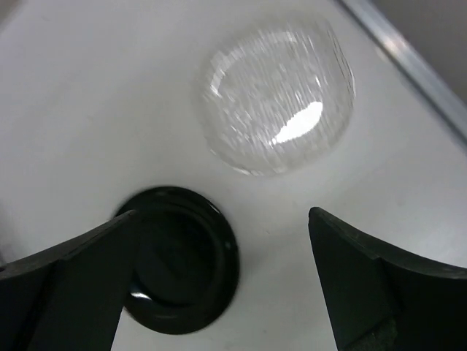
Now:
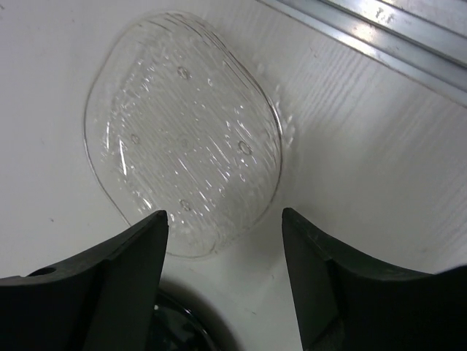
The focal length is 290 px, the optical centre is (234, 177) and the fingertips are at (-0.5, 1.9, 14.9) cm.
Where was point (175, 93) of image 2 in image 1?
[276, 60]
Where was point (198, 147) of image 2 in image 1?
[275, 99]
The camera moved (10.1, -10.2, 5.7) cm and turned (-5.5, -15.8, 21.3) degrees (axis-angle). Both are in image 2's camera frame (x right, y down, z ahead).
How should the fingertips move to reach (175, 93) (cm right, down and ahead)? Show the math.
Same point in image 1: (276, 60)
Lens distortion: small
Without the rotation = (276, 60) rotated by (5.5, 15.8, -21.3) degrees = (307, -6)
Disparity in x = 307 - 175 = 132 px
Pixels from centre = 307 - 234 = 73 px
Depth = (focal length · move right - pixels from centre · move ahead) / disparity = (290 · 10.1 - 73 · 5.7) / 132 = (2929 - 416.1) / 132 = 2512.9 / 132 = 19.0 cm
Right of the camera = (x - centre x) · depth / focal length = (175 - 234) · 19.0 / 290 = -3.9 cm
Down from the camera = (y - centre y) · depth / focal length = (93 - 177) · 19.0 / 290 = -5.5 cm
From the fingertips = (right, down, depth) - fingertips = (-3.9, -5.5, 19.0) - (-0.5, 1.9, 14.9) = (-3.4, -7.4, 4.1) cm
Between the fingers? no
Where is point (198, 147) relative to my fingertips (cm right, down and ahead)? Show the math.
Same point in image 1: (275, 99)
Lens distortion: small
Without the rotation = (275, 99) rotated by (5.5, 15.8, -21.3) degrees = (322, 36)
Disparity in x = 322 - 198 = 124 px
Pixels from centre = 322 - 234 = 88 px
Depth = (focal length · move right - pixels from centre · move ahead) / disparity = (290 · 10.1 - 88 · 5.7) / 124 = (2929 - 501.6) / 124 = 2427.4 / 124 = 19.6 cm
Right of the camera = (x - centre x) · depth / focal length = (198 - 234) · 19.6 / 290 = -2.4 cm
Down from the camera = (y - centre y) · depth / focal length = (147 - 177) · 19.6 / 290 = -2.0 cm
From the fingertips = (right, down, depth) - fingertips = (-2.4, -2.0, 19.6) - (-0.5, 1.9, 14.9) = (-1.9, -3.9, 4.7) cm
Between the fingers? no
